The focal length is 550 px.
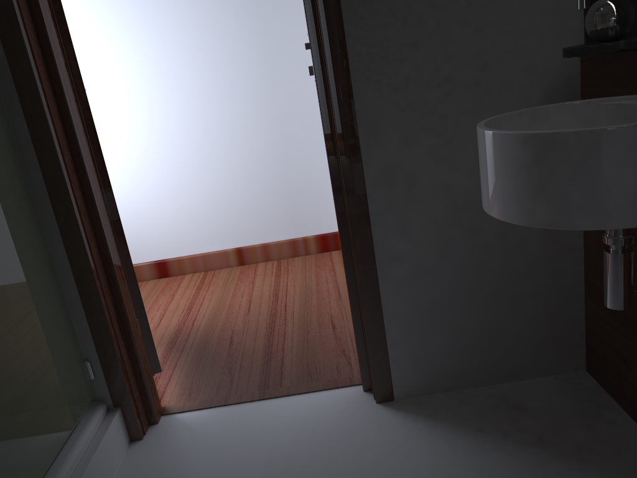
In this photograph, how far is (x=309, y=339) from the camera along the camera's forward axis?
2.22 m

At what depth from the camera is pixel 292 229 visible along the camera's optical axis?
3.21 metres

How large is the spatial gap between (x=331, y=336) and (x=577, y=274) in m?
0.96

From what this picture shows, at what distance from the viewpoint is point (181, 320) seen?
2.61 metres

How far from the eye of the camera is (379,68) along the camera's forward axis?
1.45 meters

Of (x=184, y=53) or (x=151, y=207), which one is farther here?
(x=151, y=207)

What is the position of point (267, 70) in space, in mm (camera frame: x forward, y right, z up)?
(2954, -271, 901)

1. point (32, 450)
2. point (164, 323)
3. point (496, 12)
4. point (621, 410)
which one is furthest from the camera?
point (164, 323)

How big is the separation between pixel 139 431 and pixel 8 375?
0.57m

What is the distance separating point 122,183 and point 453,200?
7.07 ft

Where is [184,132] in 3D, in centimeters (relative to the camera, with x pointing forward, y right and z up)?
(303, -74, 59)

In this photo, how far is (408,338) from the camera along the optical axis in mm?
1676

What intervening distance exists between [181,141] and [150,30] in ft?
1.92

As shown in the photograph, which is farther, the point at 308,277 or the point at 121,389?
the point at 308,277

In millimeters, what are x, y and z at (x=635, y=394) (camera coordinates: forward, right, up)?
(1447, 831, -407)

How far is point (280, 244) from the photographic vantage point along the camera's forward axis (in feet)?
10.5

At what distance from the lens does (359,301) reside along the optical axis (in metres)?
1.66

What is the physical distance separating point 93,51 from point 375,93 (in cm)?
205

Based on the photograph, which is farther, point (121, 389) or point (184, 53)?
point (184, 53)

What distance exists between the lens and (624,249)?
43.2 inches

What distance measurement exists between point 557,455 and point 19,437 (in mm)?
1308

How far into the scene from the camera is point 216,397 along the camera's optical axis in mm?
1912

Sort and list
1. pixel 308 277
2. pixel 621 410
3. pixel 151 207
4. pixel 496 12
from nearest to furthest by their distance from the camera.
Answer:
pixel 496 12 → pixel 621 410 → pixel 308 277 → pixel 151 207
